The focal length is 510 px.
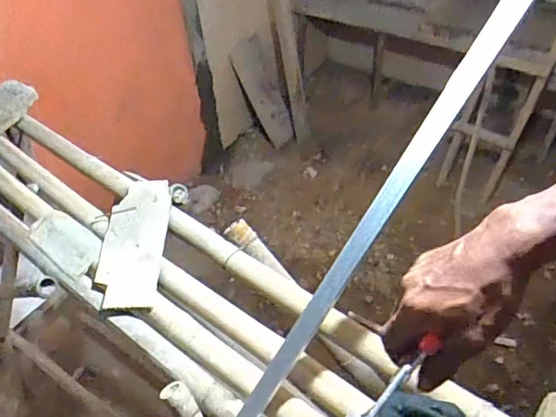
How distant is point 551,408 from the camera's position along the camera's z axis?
2.425 feet

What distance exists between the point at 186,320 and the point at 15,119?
2.994 feet

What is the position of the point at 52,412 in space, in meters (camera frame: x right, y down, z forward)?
(-1.067, 0.967, 2.379)

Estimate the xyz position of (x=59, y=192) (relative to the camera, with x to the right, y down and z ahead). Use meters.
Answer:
(-0.557, -0.039, 1.299)

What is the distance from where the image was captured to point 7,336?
2164 millimetres

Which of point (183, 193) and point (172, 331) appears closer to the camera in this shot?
point (172, 331)

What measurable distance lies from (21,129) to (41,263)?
0.57 meters

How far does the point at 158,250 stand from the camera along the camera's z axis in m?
1.08

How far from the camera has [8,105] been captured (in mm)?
1475

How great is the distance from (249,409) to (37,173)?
0.91 metres

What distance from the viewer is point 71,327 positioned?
2657 millimetres

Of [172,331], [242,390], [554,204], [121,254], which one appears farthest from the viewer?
[121,254]

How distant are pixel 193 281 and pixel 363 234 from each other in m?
0.41

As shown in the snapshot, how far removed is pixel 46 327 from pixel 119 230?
180.1cm

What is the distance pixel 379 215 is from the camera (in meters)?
0.79

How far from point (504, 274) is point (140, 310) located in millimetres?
779

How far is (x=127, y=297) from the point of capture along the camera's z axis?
0.99 metres

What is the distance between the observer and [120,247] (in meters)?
1.08

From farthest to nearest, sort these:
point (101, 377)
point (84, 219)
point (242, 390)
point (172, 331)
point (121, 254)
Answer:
point (101, 377) → point (84, 219) → point (121, 254) → point (172, 331) → point (242, 390)

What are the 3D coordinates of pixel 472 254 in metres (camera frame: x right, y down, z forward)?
(0.146, 0.035, 0.385)

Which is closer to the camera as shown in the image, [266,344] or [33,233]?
[266,344]

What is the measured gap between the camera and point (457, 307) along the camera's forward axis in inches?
14.63

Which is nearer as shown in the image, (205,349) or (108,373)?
(205,349)
